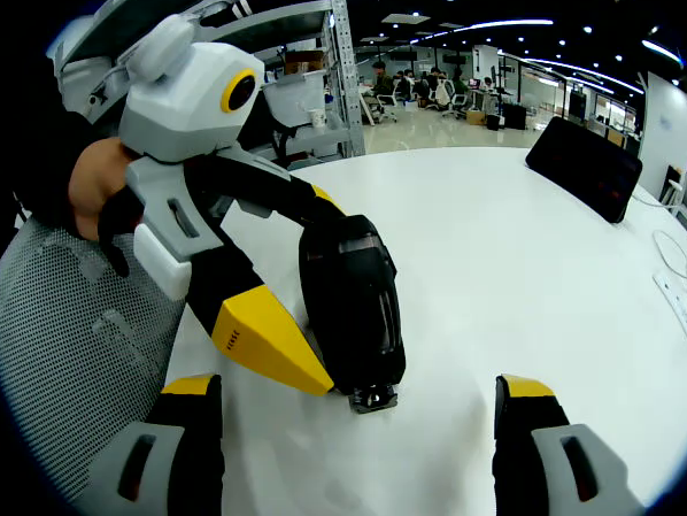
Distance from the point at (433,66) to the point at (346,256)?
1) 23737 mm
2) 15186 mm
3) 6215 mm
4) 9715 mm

3)

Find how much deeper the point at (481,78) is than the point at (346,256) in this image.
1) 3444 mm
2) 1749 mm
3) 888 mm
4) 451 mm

1)

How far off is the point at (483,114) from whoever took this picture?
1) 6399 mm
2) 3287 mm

2)

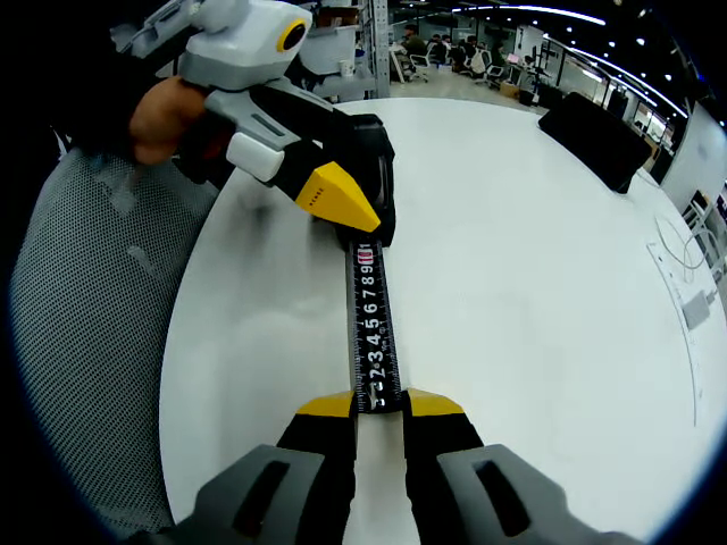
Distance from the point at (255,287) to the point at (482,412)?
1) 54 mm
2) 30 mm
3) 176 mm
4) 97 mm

3)

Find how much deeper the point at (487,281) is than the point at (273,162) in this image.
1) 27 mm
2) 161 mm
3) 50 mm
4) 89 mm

3)

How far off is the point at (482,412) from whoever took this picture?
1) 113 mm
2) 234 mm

1)

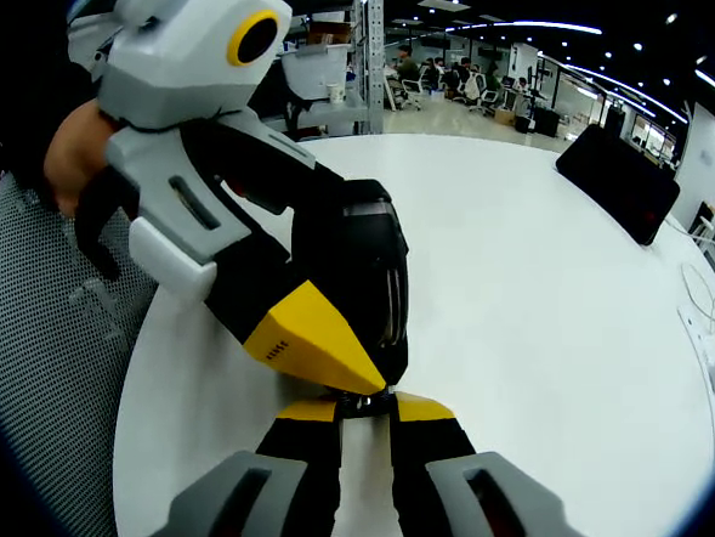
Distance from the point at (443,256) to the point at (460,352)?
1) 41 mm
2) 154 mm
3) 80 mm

3)

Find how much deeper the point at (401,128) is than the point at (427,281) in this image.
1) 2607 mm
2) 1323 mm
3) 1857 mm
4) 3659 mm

1)

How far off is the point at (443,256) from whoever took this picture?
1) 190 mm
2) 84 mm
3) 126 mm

1)

